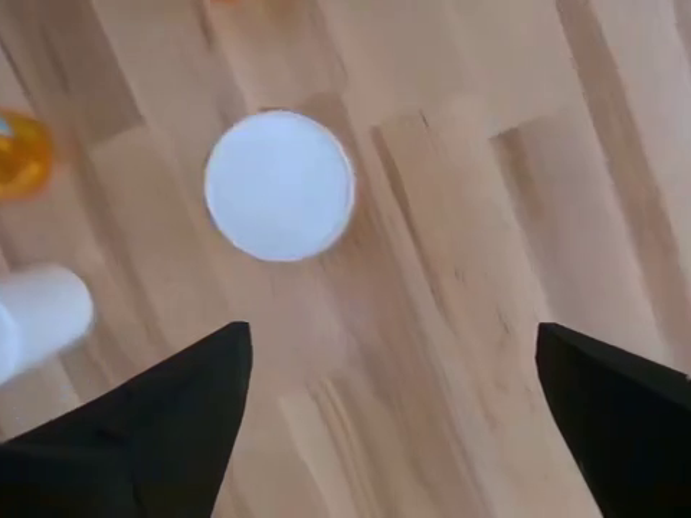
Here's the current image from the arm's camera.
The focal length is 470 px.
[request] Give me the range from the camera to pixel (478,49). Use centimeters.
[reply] It's about 19 centimeters away.
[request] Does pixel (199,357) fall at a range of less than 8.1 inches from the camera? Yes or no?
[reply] Yes.
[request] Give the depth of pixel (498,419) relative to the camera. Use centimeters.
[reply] Roughly 22 centimeters from the viewpoint.
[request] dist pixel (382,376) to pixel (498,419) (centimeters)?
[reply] About 6 centimeters, straight-line.
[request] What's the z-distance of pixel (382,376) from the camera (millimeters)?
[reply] 218 millimeters.
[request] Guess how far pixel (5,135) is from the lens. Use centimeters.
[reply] Approximately 18 centimeters.
